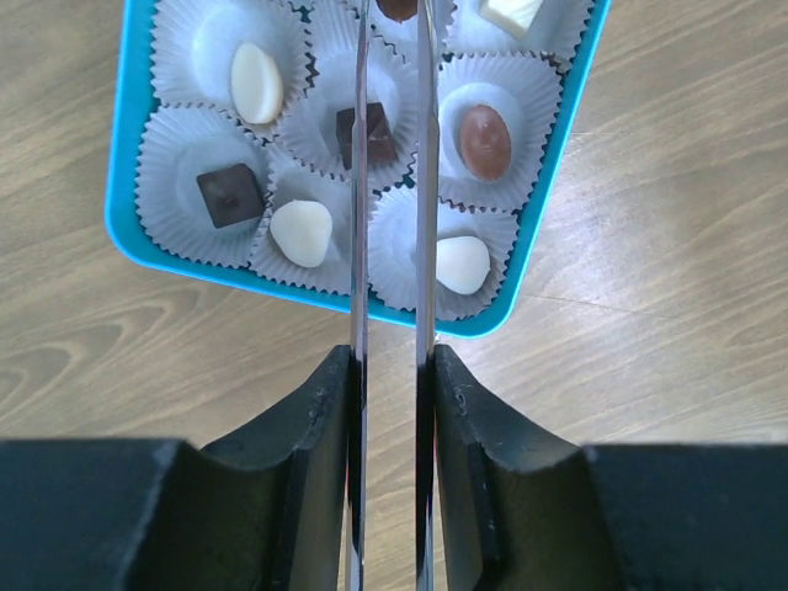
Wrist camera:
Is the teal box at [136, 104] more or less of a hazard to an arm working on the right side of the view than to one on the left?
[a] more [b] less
b
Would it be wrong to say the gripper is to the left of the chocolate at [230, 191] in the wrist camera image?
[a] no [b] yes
b
